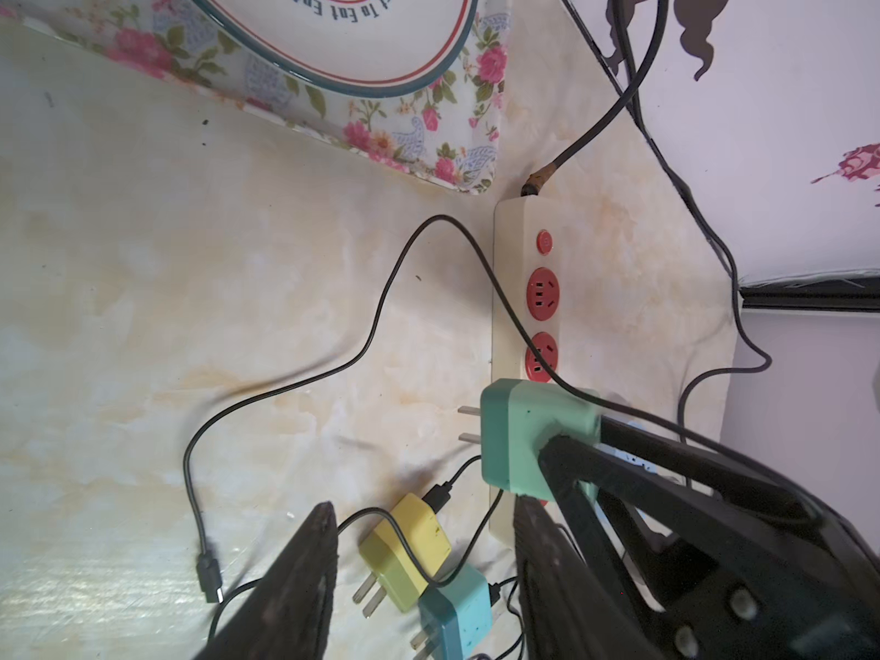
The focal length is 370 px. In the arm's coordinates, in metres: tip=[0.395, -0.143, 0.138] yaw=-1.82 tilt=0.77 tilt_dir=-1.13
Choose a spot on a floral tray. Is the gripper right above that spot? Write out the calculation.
Floral tray: pixel (430, 133)
Going straight down, the gripper lands at: (281, 419)
Error right in the image ≈ 0.091 m
Error up in the image ≈ 0.160 m
Image right, in the arm's axes = (cos(yaw), sin(yaw)) = (cos(-1.82), sin(-1.82)) = (-0.247, -0.969)
Image up, in the arm's axes = (-sin(yaw), cos(yaw)) = (0.969, -0.247)
Move = error right · image right + error up · image up = 0.091 · (-0.247, -0.969) + 0.160 · (0.969, -0.247) = (0.133, -0.128) m
Target = tip + move = (0.395, -0.143) + (0.133, -0.128) = (0.528, -0.271) m
Length of the move = √(0.133² + (-0.128)²) = 0.185 m
Lined up (within 0.02 m)? 0.185 ≥ 0.02, so no
